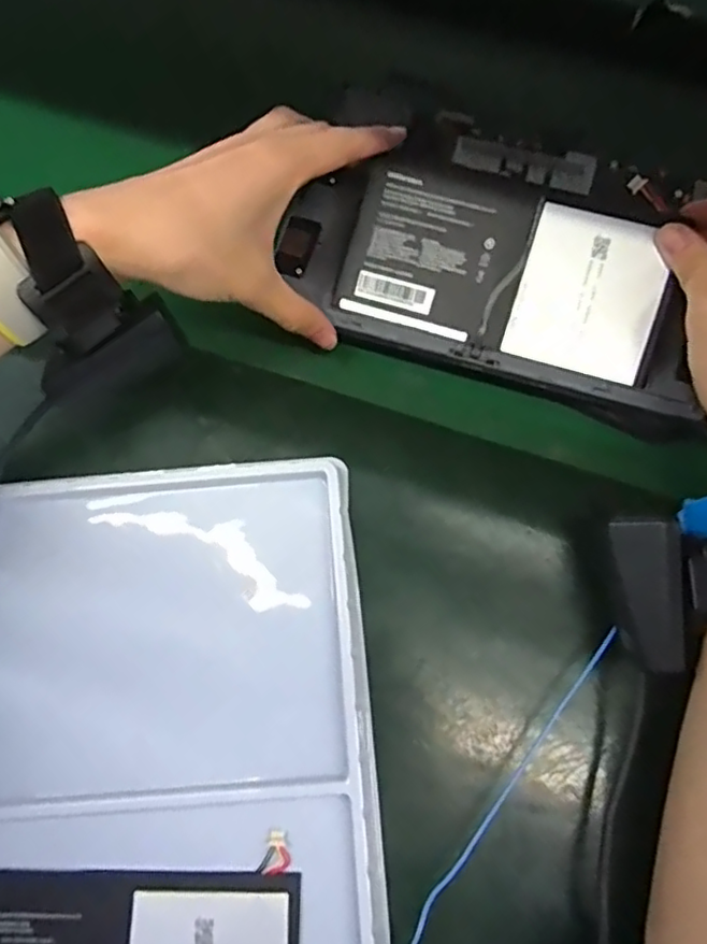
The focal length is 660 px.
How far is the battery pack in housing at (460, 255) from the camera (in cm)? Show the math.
Opposite edges: (349, 242), (657, 317)
True size ≈ 17.2 cm
Size in pixels = sqrt((657 - 349)^2 + (317 - 242)^2) = 317 px
Depth = focal length * true size / size in pixels = 660 * 17.2 / 317 = 35.8 cm
